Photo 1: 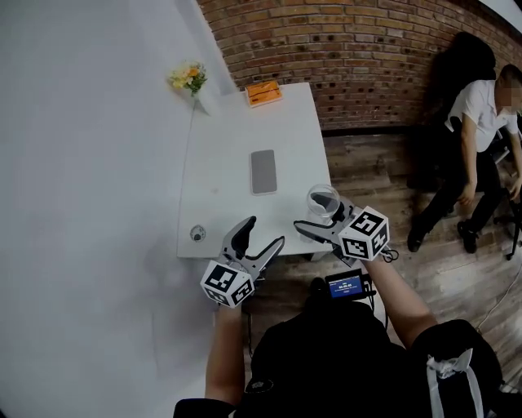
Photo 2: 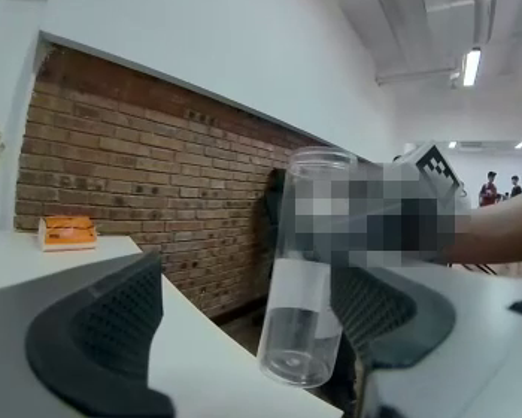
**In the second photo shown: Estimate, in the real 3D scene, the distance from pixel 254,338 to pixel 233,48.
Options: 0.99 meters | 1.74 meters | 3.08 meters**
1.74 meters

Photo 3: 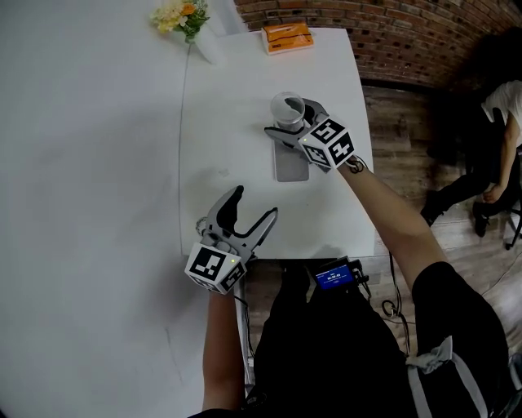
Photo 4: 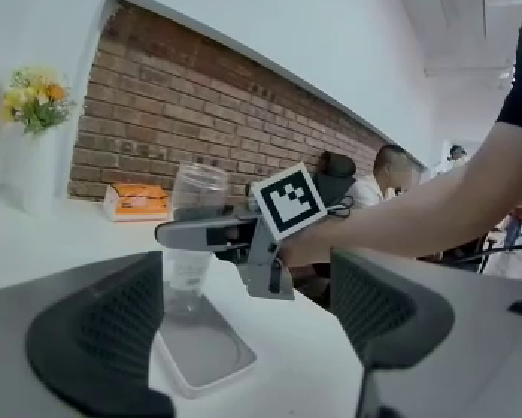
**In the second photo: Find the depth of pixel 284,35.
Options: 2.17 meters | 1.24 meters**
1.24 meters

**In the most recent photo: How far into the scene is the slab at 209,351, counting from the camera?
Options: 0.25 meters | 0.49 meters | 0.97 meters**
0.25 meters

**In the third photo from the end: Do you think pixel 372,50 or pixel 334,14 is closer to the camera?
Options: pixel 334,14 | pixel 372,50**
pixel 334,14

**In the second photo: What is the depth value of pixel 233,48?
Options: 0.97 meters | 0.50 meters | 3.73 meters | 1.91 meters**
0.97 meters

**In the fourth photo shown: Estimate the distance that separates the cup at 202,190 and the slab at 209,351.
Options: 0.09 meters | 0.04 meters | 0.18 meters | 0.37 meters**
0.18 meters

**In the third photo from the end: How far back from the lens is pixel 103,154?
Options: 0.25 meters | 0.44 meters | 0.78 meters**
0.78 meters

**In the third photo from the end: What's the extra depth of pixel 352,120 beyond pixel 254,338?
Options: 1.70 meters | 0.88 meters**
0.88 meters

